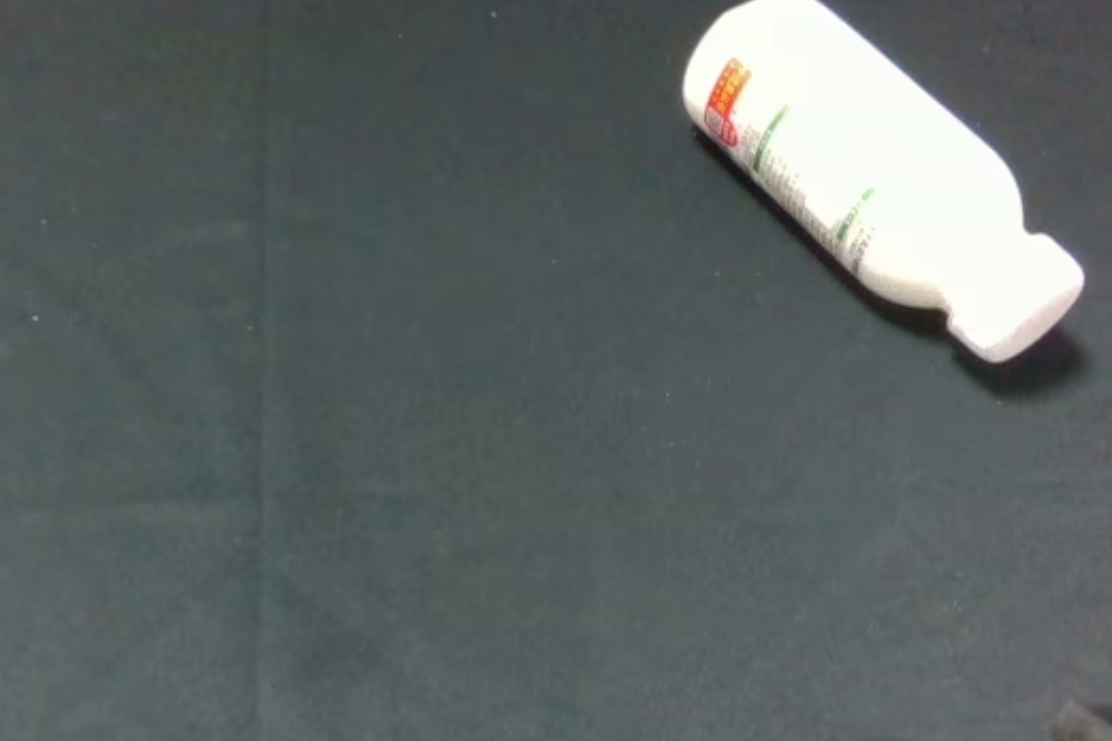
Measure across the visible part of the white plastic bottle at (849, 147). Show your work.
Actual size ≈ 15.3 cm
Endpoints: (714, 26), (1051, 326)
Size in pixels = √((1051 - 714)² + (326 - 26)²) = 451 px
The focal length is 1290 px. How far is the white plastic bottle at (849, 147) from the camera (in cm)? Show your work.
Distance = focal length × actual size / size in pixels = 1290 × 15.3 / 451 = 43.8 cm
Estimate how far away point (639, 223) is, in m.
0.472
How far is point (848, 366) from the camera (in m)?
0.442
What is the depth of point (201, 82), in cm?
50.0
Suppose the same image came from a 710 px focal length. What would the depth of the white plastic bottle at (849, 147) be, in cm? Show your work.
Distance = focal length × actual size / size in pixels = 710 × 15.3 / 451 = 24.1 cm
